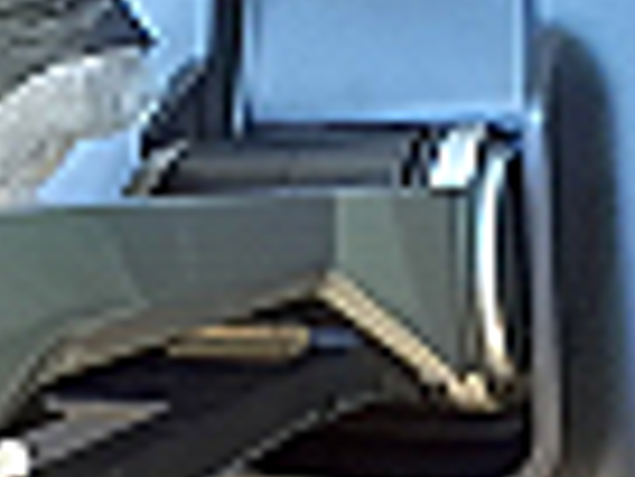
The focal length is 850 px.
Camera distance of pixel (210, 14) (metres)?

That's 0.515 m.

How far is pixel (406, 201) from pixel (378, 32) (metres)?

0.217 m

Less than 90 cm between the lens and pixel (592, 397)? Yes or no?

yes

